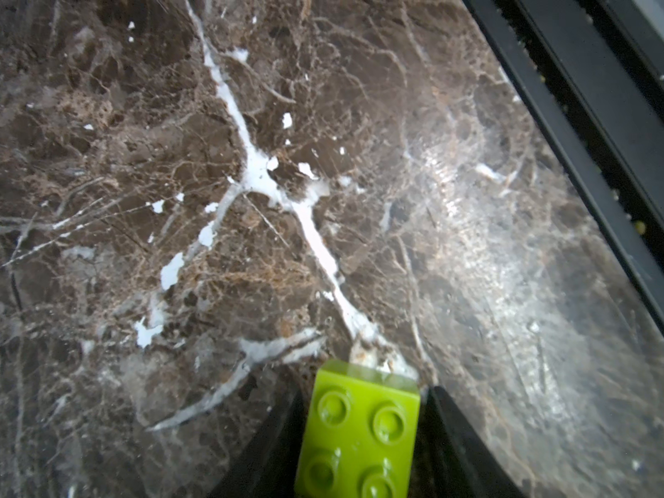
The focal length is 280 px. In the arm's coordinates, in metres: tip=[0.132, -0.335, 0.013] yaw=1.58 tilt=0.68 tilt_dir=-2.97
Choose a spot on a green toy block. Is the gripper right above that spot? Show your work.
Green toy block: at (356, 453)
Going straight down, the gripper lands at: (359, 399)
Error right in the image ≈ 0.002 m
Error up in the image ≈ -0.008 m
Image right, in the arm's axes = (cos(yaw), sin(yaw)) = (cos(1.58), sin(1.58)) = (-0.009, 1.000)
Image up, in the arm's axes = (-sin(yaw), cos(yaw)) = (-1.000, -0.009)
Move = error right * image right + error up * image up = 0.002 * (-0.009, 1.000) + (-0.008) * (-1.000, -0.009) = (0.008, 0.002) m
New position = tip + move = (0.132, -0.335) + (0.008, 0.002) = (0.140, -0.333) m
Length of the move = sqrt(0.008^2 + 0.002^2) = 0.008 m
Lined up (within 0.02 m)? 0.008 < 0.02, so yes
